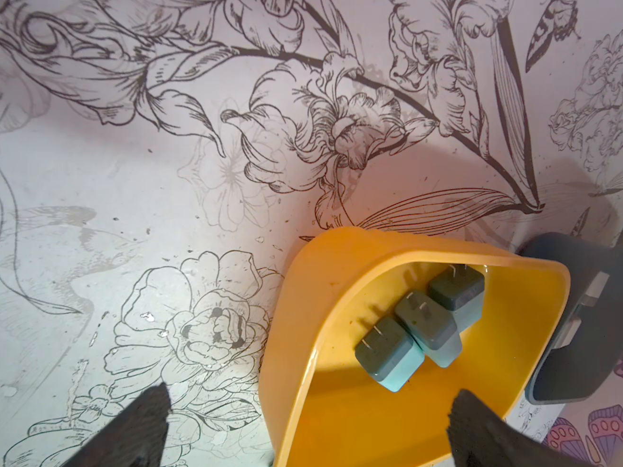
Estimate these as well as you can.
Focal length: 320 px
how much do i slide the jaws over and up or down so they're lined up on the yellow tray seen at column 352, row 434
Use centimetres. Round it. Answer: Right by 3 centimeters / down by 15 centimeters
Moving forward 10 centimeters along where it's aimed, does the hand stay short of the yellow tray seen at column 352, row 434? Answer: No
